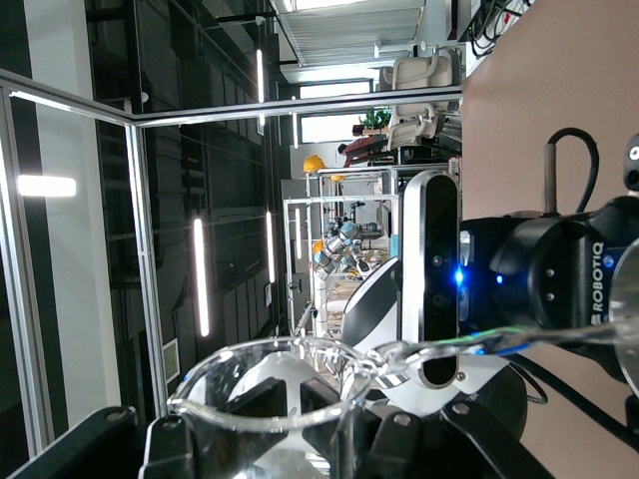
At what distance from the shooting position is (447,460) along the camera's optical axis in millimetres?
94

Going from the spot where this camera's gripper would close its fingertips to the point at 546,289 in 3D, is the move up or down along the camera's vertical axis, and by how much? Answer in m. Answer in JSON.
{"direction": "up", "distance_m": 0.040}

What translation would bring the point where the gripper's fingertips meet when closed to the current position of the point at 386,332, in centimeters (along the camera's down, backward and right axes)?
(0.7, -11.8, 5.8)

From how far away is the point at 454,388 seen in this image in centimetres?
22.7

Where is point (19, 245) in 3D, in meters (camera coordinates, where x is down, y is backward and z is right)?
(0.011, -0.863, -0.682)

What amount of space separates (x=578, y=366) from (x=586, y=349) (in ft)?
1.77

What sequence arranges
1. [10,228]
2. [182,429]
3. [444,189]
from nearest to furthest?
[182,429]
[444,189]
[10,228]

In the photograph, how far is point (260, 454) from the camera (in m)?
0.10

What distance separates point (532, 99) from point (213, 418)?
0.81 meters

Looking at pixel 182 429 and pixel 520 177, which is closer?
pixel 182 429

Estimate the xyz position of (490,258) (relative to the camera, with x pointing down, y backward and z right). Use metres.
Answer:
(0.009, -0.188, 0.083)

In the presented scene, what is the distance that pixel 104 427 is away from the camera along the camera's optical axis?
92 millimetres

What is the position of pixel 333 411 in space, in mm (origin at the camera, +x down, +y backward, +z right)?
(49, -111, 4)

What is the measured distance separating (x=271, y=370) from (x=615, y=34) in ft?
1.96

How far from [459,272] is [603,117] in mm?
488

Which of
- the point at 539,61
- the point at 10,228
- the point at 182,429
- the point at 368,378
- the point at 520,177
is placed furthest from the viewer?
the point at 10,228

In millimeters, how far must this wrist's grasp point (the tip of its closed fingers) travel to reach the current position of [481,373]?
130

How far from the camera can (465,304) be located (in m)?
0.18

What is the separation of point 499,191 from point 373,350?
0.86m

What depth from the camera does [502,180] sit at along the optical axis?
89.3cm

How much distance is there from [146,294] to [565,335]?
149.3 centimetres

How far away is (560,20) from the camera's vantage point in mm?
608

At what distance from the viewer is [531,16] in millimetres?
713

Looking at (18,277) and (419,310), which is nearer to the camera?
(419,310)

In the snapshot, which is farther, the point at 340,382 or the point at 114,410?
the point at 340,382

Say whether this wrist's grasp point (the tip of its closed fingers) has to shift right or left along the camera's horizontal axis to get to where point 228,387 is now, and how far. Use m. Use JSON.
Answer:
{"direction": "left", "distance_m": 0.021}

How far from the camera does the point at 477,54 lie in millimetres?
1025
